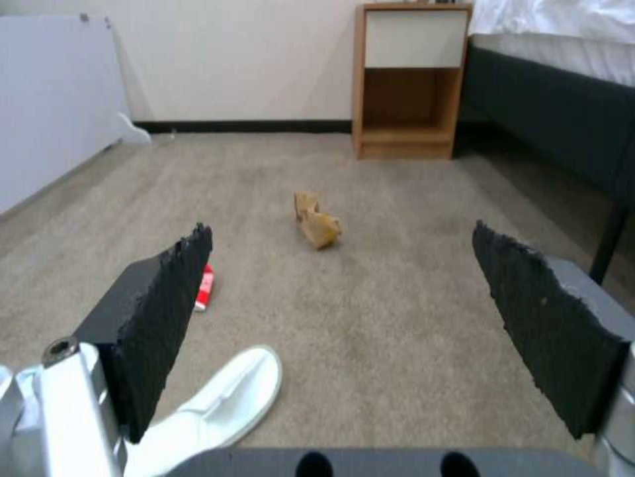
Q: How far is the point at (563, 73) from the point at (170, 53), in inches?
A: ~60.2 in.
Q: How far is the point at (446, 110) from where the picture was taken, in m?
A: ~1.337 m.
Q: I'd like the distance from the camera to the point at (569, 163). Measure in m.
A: ~0.812 m.
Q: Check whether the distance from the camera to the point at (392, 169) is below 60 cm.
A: Nope.
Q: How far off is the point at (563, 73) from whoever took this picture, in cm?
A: ~78.9 cm.
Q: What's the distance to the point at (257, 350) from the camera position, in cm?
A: ~57.6 cm.
